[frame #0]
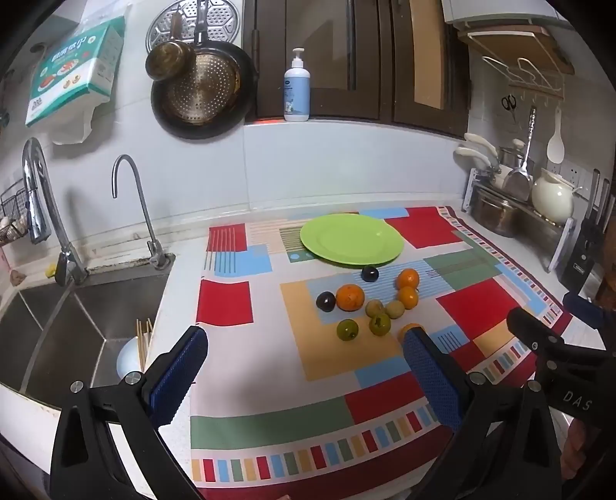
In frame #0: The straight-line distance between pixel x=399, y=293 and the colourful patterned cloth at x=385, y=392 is sixteen centimetres.
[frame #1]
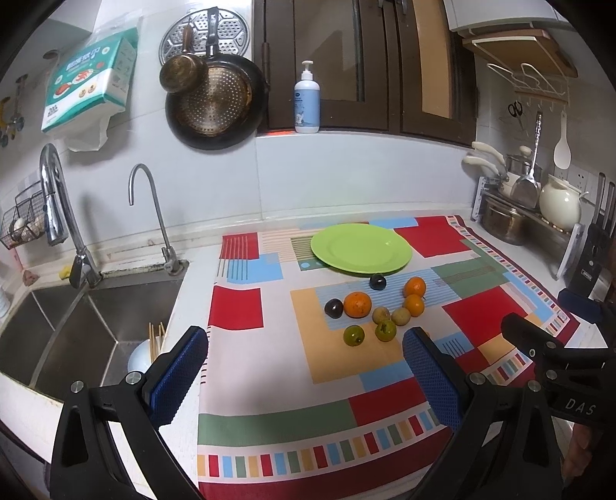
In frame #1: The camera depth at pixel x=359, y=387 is twenty-four centimetres.
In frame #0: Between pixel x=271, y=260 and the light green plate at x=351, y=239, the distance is eighteen centimetres.
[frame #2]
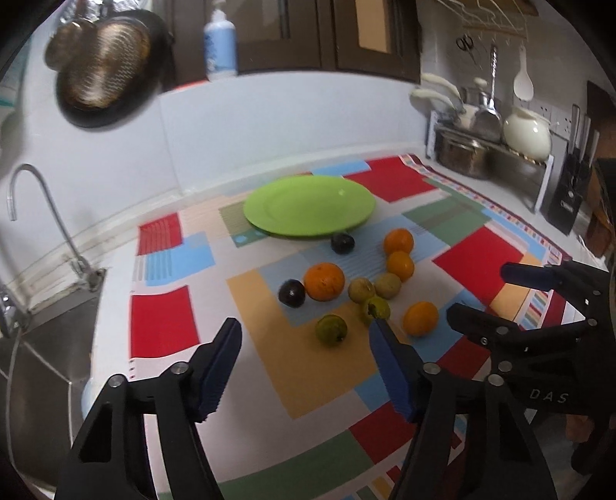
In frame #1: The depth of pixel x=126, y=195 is forty-six centimetres.
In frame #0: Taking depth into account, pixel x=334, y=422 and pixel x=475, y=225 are seventy-two centimetres apart.
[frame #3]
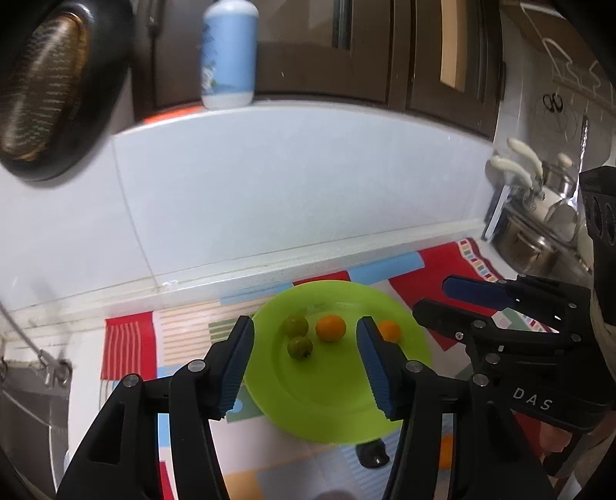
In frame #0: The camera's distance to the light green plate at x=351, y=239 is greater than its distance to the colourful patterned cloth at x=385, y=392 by twenty-eight centimetres.
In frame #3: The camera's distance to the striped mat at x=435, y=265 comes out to forty centimetres.
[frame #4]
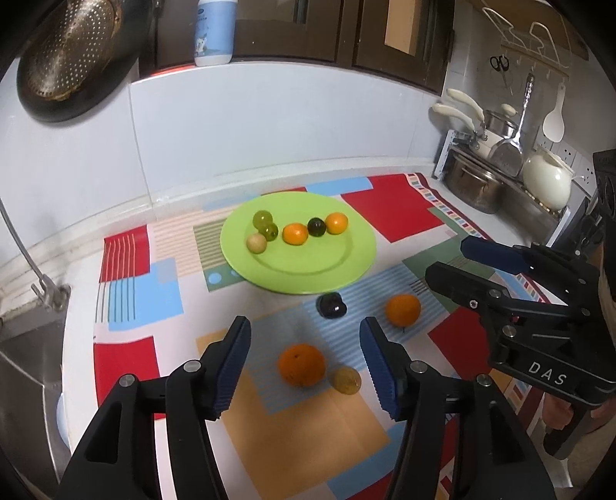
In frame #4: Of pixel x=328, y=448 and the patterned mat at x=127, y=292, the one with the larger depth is the patterned mat at x=127, y=292.
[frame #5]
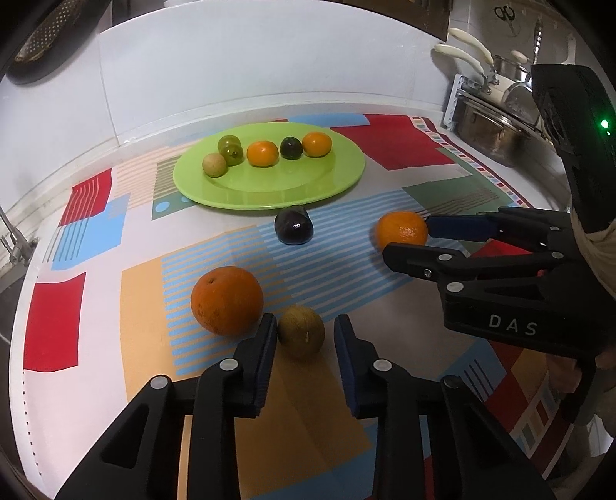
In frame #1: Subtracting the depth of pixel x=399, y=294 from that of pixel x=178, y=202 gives twelve centimetres.
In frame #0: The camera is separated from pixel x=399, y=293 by thirty-four centimetres.
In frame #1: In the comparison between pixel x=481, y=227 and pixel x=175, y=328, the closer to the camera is pixel x=175, y=328.
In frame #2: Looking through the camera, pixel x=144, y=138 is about thirty-one centimetres away.
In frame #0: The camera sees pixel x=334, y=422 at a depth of twenty centimetres.
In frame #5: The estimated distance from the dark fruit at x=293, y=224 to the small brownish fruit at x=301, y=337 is eight centimetres.
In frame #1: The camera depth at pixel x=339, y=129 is fifty-six centimetres.
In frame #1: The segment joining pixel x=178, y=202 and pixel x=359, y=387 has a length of fifty-four centimetres.
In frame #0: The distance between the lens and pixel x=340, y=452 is seventeen centimetres.
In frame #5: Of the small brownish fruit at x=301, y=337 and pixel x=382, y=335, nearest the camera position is the small brownish fruit at x=301, y=337.
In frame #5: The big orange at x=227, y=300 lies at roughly eleven centimetres from the camera.
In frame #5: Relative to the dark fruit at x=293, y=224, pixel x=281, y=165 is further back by nine centimetres.
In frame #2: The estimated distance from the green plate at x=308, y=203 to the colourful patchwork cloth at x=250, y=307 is twenty-three centimetres.
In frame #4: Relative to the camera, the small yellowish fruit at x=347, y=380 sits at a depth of nineteen centimetres.
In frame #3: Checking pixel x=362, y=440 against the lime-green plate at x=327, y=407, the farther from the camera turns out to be the lime-green plate at x=327, y=407.
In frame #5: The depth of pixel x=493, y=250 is nineteen centimetres.
